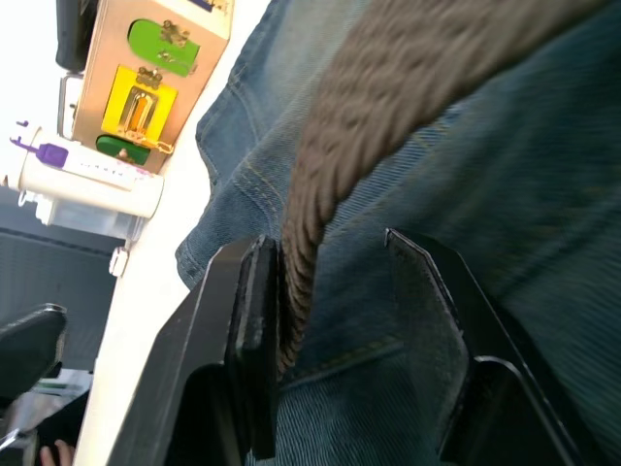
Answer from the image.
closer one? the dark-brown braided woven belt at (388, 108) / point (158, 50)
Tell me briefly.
The dark-brown braided woven belt at (388, 108), it seems.

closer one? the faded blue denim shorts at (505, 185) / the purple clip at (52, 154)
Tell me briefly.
The faded blue denim shorts, it seems.

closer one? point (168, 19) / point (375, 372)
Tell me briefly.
Point (375, 372), it seems.

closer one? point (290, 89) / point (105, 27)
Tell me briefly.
Point (290, 89), it seems.

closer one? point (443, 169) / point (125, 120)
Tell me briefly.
Point (443, 169), it seems.

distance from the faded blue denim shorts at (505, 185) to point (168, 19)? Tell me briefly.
About 17.9 inches.

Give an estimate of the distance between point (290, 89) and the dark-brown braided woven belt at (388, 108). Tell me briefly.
That's roughly 7.7 inches.

